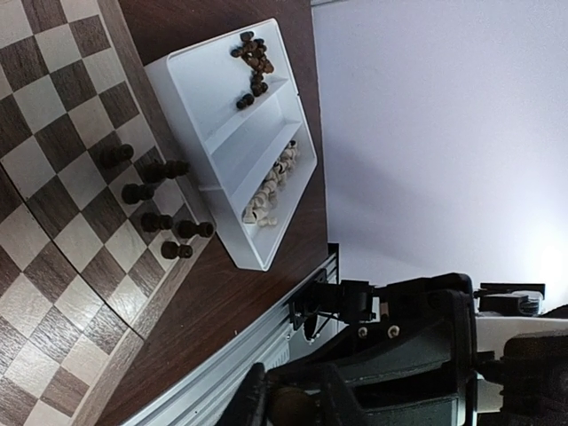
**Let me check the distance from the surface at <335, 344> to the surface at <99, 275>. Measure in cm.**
About 16.5 cm

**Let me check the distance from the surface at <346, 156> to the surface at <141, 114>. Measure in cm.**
About 61.4 cm

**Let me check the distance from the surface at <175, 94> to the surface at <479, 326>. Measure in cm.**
About 28.0 cm

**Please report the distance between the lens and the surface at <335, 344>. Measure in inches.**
About 5.4 in

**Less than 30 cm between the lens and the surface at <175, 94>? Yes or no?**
Yes

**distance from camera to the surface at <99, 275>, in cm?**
About 18.0 cm

